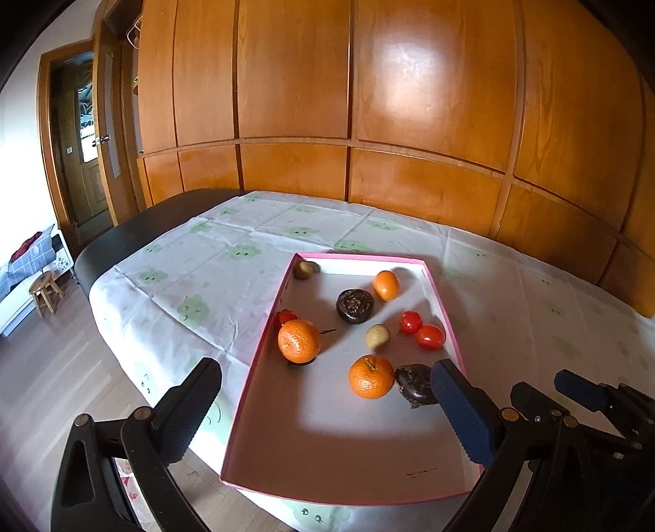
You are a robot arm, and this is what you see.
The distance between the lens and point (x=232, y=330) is 10.6 inches.
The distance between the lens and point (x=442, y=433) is 6.8 inches.
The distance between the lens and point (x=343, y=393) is 8.3 inches.
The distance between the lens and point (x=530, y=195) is 15.6 inches.
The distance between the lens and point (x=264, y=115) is 23.0 inches.
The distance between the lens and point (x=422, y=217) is 22.1 inches.
